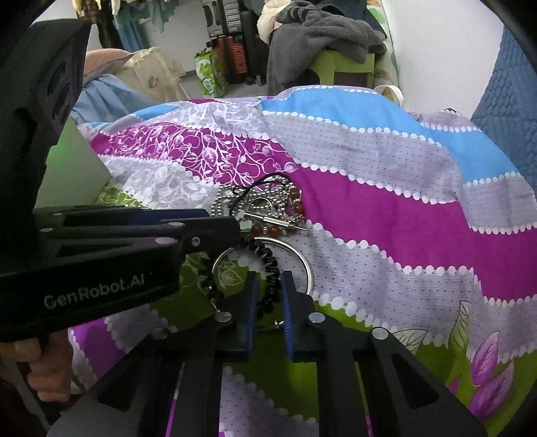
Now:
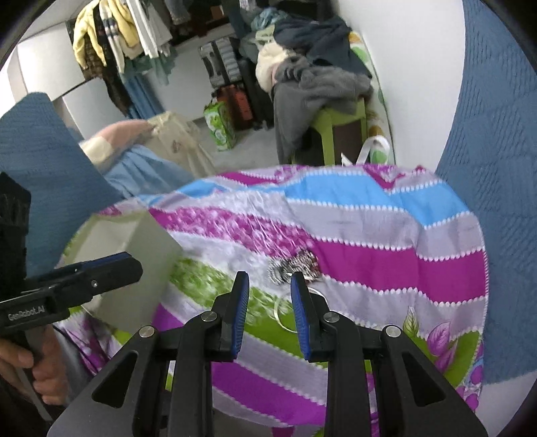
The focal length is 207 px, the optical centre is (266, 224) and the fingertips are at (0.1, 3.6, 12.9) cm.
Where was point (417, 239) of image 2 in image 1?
[460, 194]
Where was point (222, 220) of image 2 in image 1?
[166, 135]
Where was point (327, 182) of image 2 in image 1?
[325, 96]
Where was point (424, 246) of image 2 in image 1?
[467, 208]
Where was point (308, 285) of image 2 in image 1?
[279, 238]
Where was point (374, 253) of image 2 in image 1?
[397, 203]
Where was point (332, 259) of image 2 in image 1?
[327, 201]
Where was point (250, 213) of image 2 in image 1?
[207, 127]
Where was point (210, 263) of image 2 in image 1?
[131, 191]
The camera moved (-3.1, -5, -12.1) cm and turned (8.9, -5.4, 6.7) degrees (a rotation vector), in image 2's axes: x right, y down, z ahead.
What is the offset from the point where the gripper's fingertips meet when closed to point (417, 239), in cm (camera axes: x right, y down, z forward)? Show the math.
In image 1: (460, 194)
Lens distortion: too large to triangulate
Depth by eye ≈ 22.7 cm
Right of the camera ≈ 20.5 cm
Down from the camera ≈ 2.0 cm
Offset = (right, down, depth) - fingertips = (20.5, 2.0, 22.7) - (0.1, 3.6, 12.9) = (20.4, -1.6, 9.8) cm
Between the fingers? no
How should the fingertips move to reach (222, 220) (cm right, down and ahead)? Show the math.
In image 1: (166, 135)
Lens distortion: too large to triangulate
Depth by eye ≈ 34.7 cm
Right of the camera = (x - centre x) * depth / focal length = (222 - 266) * 34.7 / 207 = -7.4 cm
Down from the camera = (y - centre y) * depth / focal length = (220 - 224) * 34.7 / 207 = -0.7 cm
Offset = (right, down, depth) - fingertips = (-7.4, -0.7, 34.7) - (0.1, 3.6, 12.9) = (-7.5, -4.3, 21.8) cm
Between the fingers? no
